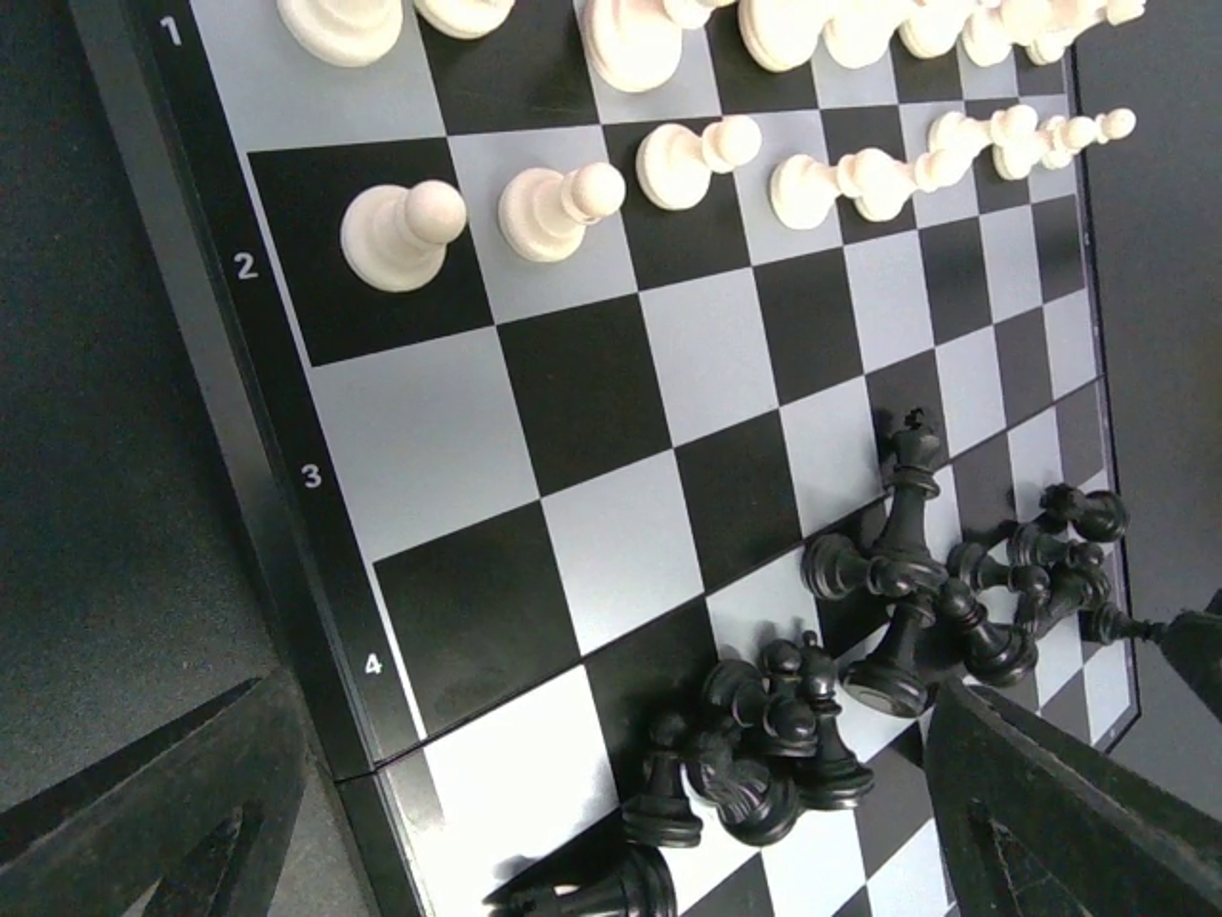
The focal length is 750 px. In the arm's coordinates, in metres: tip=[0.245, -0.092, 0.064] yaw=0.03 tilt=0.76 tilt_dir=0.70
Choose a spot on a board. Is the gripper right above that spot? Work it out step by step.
Board: at (537, 488)
Going straight down, the gripper lands at: (477, 652)
Gap right in the picture ≈ 0.011 m
Gap up in the picture ≈ 0.028 m
Picture right, in the arm's axes = (cos(yaw), sin(yaw)) = (cos(0.03), sin(0.03)) = (1.000, 0.030)
Picture up, in the arm's axes = (-sin(yaw), cos(yaw)) = (-0.030, 1.000)
Move = gap right * picture right + gap up * picture up = 0.011 * (1.000, 0.030) + 0.028 * (-0.030, 1.000) = (0.010, 0.028) m
New position = tip + move = (0.245, -0.092) + (0.010, 0.028) = (0.255, -0.064) m
Distance to move = sqrt(0.010^2 + 0.028^2) = 0.030 m
Lined up (within 0.02 m)? 0.030 >= 0.02, so no
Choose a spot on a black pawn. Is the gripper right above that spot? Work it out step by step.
Black pawn: at (833, 782)
Going straight down, the gripper lands at: (477, 652)
Gap right in the picture ≈ 0.075 m
Gap up in the picture ≈ -0.035 m
Picture right, in the arm's axes = (cos(yaw), sin(yaw)) = (cos(0.03), sin(0.03)) = (1.000, 0.030)
Picture up, in the arm's axes = (-sin(yaw), cos(yaw)) = (-0.030, 1.000)
Move = gap right * picture right + gap up * picture up = 0.075 * (1.000, 0.030) + (-0.035) * (-0.030, 1.000) = (0.076, -0.033) m
New position = tip + move = (0.245, -0.092) + (0.076, -0.033) = (0.321, -0.125) m
Distance to move = sqrt(0.076^2 + (-0.033)^2) = 0.083 m
Lined up (within 0.02 m)? 0.083 >= 0.02, so no
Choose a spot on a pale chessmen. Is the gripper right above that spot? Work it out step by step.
Pale chessmen: at (676, 157)
Going straight down, the gripper lands at: (477, 652)
Gap right in the picture ≈ 0.035 m
Gap up in the picture ≈ 0.090 m
Picture right, in the arm's axes = (cos(yaw), sin(yaw)) = (cos(0.03), sin(0.03)) = (1.000, 0.030)
Picture up, in the arm's axes = (-sin(yaw), cos(yaw)) = (-0.030, 1.000)
Move = gap right * picture right + gap up * picture up = 0.035 * (1.000, 0.030) + 0.090 * (-0.030, 1.000) = (0.032, 0.091) m
New position = tip + move = (0.245, -0.092) + (0.032, 0.091) = (0.277, -0.001) m
Distance to move = sqrt(0.032^2 + 0.091^2) = 0.096 m
Lined up (within 0.02 m)? 0.096 >= 0.02, so no
